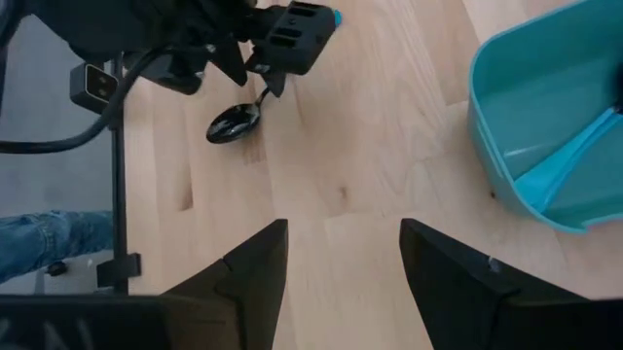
vertical offset of the teal bin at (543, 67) from the tool axis in the gripper frame? Use centimeters. A rough figure will do. Digits only. Use signs: + is up.
Answer: 5
How far are the tips of the gripper jaws from the dark spoon? Use centimeters. A rough figure will do. Digits only.
Answer: 25
How far in front of the end effector tip, along its axis, is the teal bin? Use centimeters. A rough figure will do. Digits only.
Answer: 18
Quick one: lateral offset from the jaws to the teal bin? Use centimeters. A rough figure will do. Digits only. Positive means right.
Answer: 18
